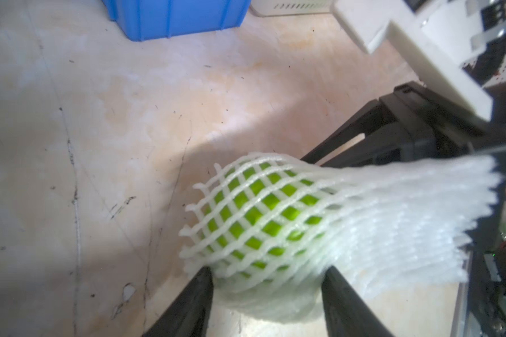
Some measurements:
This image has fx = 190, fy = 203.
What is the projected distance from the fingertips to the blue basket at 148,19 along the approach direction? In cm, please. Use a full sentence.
Moving straight along its axis, the tool tip reaches the level of the blue basket at 148,19 after 10.8 cm.
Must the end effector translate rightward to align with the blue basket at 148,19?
No
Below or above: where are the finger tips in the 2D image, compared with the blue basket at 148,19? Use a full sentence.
The finger tips appear below the blue basket at 148,19 in the 2D image.
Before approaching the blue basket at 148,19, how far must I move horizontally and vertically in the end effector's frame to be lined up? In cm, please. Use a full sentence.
Aligning the claw with the blue basket at 148,19 in the gripper's frame takes 8.6 cm to the left and 11.6 cm up.
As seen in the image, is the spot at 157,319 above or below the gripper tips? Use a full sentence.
In the image, the spot at 157,319 is below the gripper tips.
